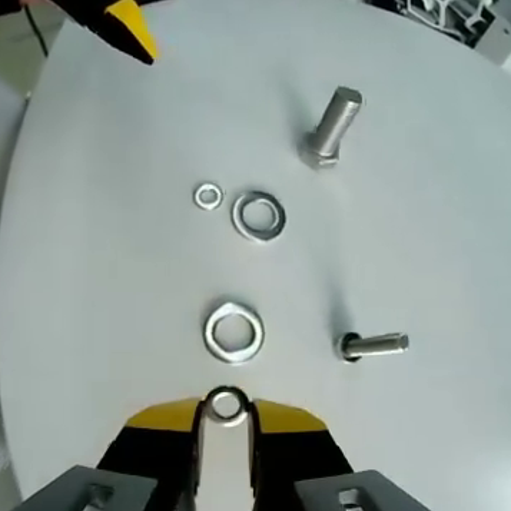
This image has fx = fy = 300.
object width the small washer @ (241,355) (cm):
3
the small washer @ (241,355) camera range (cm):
17
